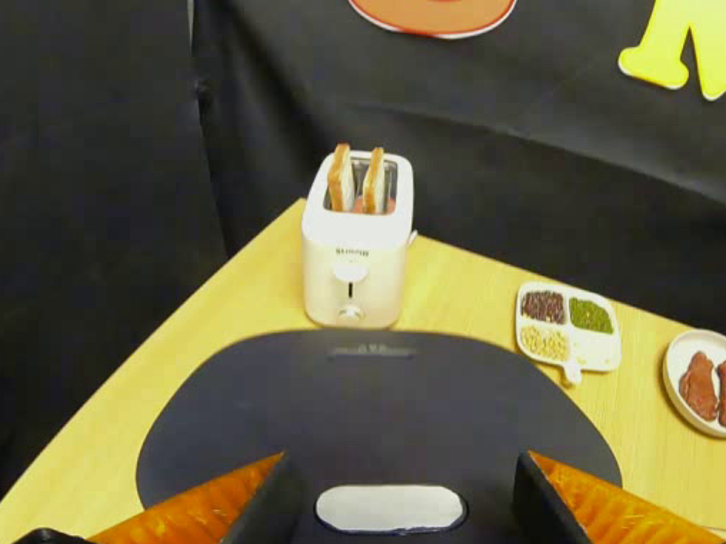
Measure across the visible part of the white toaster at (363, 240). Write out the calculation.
True size ≈ 10.6 cm
Opposite edges: (302, 240), (409, 240)
Size in pixels = 409 − 302 = 107 px
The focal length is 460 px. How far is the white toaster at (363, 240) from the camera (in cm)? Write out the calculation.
Distance = focal length × true size ÷ size in pixels = 460 × 10.6 ÷ 107 = 45.6 cm
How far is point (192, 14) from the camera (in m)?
0.59
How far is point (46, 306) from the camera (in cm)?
60.7
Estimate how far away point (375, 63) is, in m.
0.64
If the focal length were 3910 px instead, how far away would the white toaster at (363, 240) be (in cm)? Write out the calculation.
Distance = focal length × true size ÷ size in pixels = 3910 × 10.6 ÷ 107 = 387.3 cm
